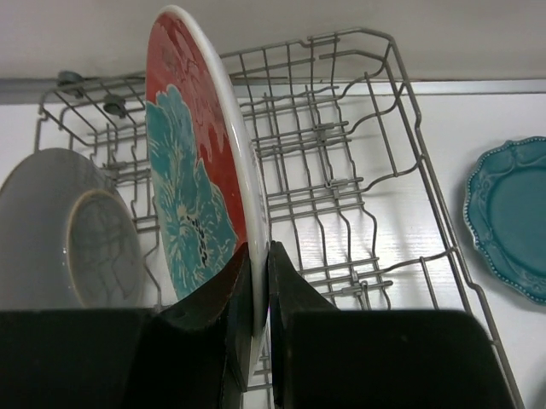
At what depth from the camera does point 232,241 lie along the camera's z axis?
0.541ft

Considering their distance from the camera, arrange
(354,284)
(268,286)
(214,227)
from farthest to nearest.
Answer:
(354,284), (214,227), (268,286)

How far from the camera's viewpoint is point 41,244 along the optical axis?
0.236m

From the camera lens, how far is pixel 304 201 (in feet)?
1.377

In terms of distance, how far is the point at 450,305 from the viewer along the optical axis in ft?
1.215

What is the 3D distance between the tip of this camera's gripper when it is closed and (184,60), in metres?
0.102

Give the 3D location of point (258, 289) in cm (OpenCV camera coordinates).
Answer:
(-0.4, 2.3, 9.5)

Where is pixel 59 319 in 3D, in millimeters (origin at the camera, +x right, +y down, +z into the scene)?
(-22, 11, 33)

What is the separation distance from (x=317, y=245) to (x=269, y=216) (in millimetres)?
69

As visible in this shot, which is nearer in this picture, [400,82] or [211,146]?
[211,146]

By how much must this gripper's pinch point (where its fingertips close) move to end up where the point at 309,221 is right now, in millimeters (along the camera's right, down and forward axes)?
(48, -1, 265)

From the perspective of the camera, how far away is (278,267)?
11.1 cm

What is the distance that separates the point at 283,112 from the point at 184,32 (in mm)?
323

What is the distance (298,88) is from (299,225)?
200 mm

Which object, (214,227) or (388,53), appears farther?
(388,53)

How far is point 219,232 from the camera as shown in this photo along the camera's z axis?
0.597 feet

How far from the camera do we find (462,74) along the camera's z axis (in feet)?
1.549

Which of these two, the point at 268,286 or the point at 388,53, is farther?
the point at 388,53

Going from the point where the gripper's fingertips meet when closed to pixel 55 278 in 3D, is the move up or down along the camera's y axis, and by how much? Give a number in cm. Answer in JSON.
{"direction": "down", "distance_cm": 3.2}

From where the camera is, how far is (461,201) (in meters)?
0.411

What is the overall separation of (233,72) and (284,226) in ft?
0.716

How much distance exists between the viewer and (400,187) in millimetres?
423

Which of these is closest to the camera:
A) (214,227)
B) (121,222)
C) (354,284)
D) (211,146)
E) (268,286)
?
(268,286)

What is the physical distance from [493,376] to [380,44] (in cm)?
45.5

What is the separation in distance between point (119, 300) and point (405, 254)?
1.021 ft

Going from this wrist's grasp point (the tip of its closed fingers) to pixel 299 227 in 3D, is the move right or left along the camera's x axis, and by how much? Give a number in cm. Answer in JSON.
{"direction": "right", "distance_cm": 3.5}

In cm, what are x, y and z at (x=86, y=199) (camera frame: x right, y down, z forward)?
(-16.2, -0.6, 28.9)
